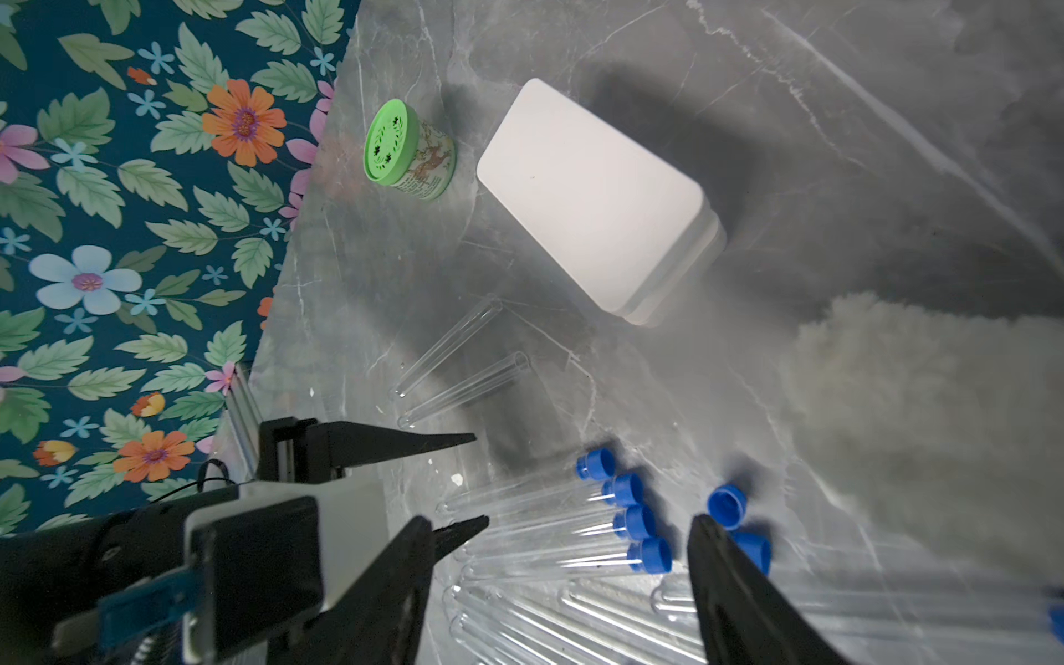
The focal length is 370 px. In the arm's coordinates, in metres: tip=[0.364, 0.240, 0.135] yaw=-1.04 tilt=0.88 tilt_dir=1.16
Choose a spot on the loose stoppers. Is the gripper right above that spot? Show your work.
Loose stoppers: pixel (727, 505)
Where the gripper would land: (690, 473)
Offset right in the picture ≈ 0.018 m
Offset up in the picture ≈ -0.011 m
Picture right, in the arm's axes = (cos(yaw), sin(yaw)) = (cos(-1.04), sin(-1.04)) = (0.506, -0.862)
Picture up, in the arm's axes = (-sin(yaw), cos(yaw)) = (0.862, 0.506)
Move = offset right × picture right + offset up × picture up = 0.018 × (0.506, -0.862) + (-0.011) × (0.862, 0.506) = (0.000, -0.021) m
Target = tip + move = (0.364, 0.240) + (0.000, -0.021) = (0.364, 0.219) m
Distance to move = √(0.000² + (-0.021)²) = 0.021 m
Lined up (within 0.02 m)? 0.021 ≥ 0.02, so no
